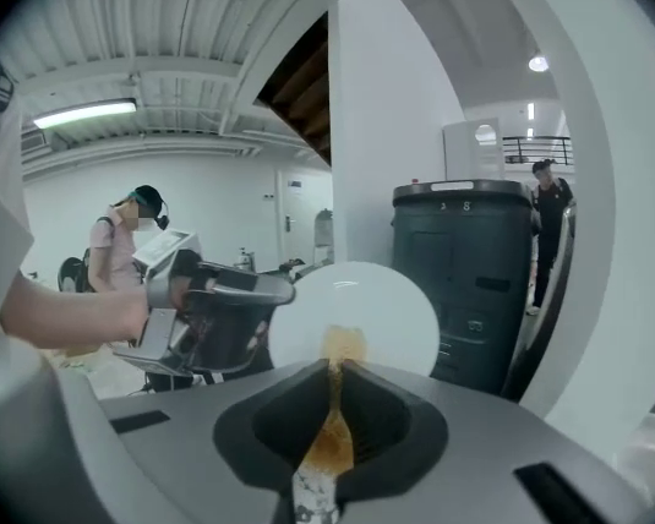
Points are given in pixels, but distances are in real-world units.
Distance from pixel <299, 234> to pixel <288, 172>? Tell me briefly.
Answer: Roughly 1.28 m in a straight line.
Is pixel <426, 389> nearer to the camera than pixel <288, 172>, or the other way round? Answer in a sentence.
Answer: Pixel <426, 389> is nearer.
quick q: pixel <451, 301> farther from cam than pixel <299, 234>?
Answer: nope
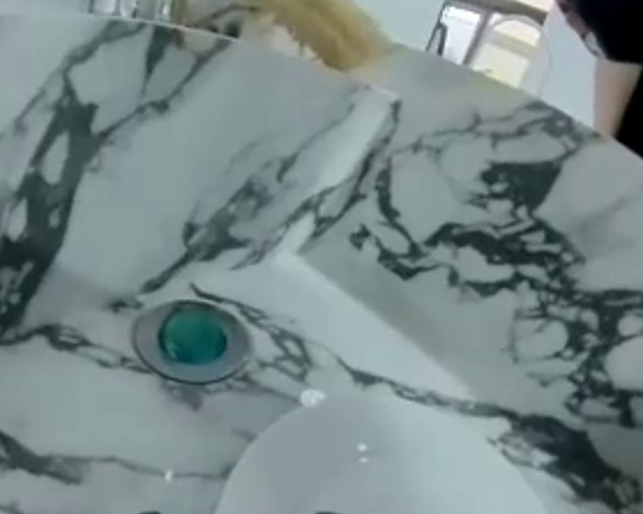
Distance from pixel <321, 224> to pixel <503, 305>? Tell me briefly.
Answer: Roughly 0.15 m in a straight line.
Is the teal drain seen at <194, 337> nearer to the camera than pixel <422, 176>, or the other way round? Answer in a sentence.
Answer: The teal drain seen at <194, 337> is nearer.
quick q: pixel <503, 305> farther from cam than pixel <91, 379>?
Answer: yep
